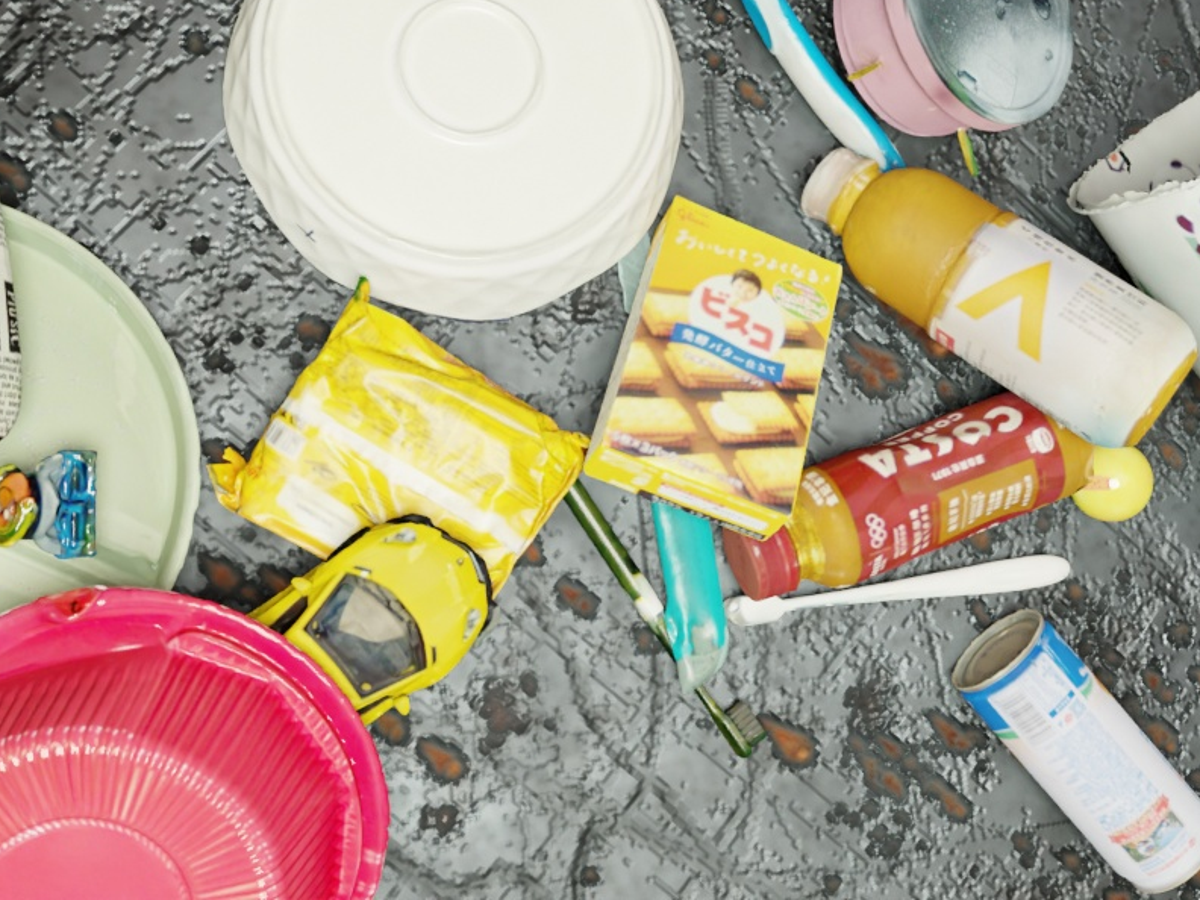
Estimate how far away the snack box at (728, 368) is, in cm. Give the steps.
Edges: (763, 231), (681, 508)
True size across the line of sight ≈ 12.8 cm
Size in pixels = √((763 − 681)² + (508 − 231)²) = 289 px
Focal length ≈ 1390 px
Distance = focal length × true size ÷ size in pixels = 1390 × 12.8 ÷ 289 = 61.6 cm
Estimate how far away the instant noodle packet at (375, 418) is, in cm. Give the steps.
Edges: (292, 386), (525, 551)
True size across the line of sight ≈ 12.0 cm
Size in pixels = √((525 − 292)² + (551 − 386)²) = 286 px
Distance = focal length × true size ÷ size in pixels = 1390 × 12.0 ÷ 286 = 58.3 cm
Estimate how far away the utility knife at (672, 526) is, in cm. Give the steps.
Edges: (646, 236), (704, 686)
True size across the line of sight ≈ 20.6 cm
Size in pixels = √((704 − 646)² + (686 − 236)²) = 454 px
Distance = focal length × true size ÷ size in pixels = 1390 × 20.6 ÷ 454 = 63.1 cm
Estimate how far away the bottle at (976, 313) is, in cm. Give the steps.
Edges: (812, 171), (1168, 403)
True size across the line of sight ≈ 19.4 cm
Size in pixels = √((1168 − 812)² + (403 − 171)²) = 425 px
Distance = focal length × true size ÷ size in pixels = 1390 × 19.4 ÷ 425 = 63.4 cm
